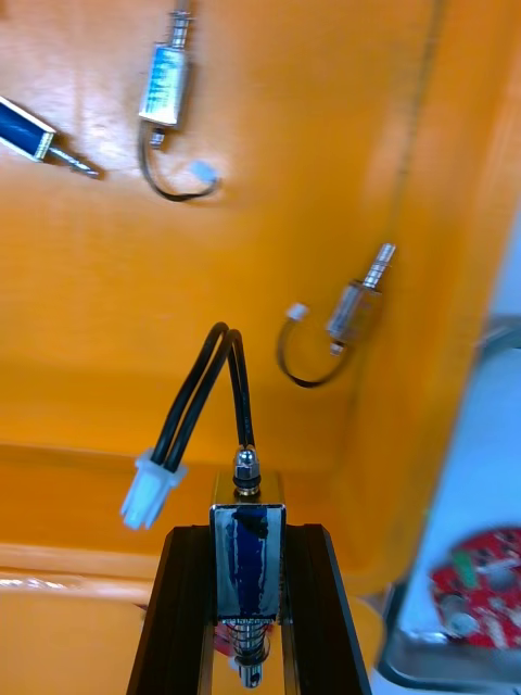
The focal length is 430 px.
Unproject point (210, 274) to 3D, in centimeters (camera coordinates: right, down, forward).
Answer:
(-2.0, -3.2, 21.5)

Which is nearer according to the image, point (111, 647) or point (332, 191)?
point (332, 191)

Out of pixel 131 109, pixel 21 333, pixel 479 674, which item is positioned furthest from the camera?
pixel 479 674

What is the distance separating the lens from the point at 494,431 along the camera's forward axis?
24.5 centimetres

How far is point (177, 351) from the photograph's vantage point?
23.0 cm

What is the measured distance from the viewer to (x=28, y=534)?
0.647 feet

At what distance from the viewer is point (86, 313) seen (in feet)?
0.730

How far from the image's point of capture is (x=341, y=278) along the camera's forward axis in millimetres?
215

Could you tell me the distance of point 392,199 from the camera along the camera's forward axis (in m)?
0.203

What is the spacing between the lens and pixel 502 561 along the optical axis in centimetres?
27.1

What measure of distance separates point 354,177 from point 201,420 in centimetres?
15.2

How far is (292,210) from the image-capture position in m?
0.205

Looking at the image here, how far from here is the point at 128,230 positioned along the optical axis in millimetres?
208

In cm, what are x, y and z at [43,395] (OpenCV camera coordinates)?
(-11.6, 3.3, 23.8)

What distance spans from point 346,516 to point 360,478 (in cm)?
2.2

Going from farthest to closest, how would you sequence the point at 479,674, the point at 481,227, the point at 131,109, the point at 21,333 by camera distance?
the point at 479,674 > the point at 21,333 > the point at 131,109 > the point at 481,227

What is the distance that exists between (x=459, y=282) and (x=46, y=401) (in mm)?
217

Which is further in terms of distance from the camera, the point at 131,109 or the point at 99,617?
the point at 99,617

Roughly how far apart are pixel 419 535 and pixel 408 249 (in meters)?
0.129

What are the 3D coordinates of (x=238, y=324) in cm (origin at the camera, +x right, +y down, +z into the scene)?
(-0.6, -0.7, 22.4)

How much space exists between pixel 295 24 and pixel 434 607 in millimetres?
351

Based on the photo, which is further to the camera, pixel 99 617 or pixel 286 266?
pixel 99 617

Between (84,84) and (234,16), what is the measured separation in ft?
0.235
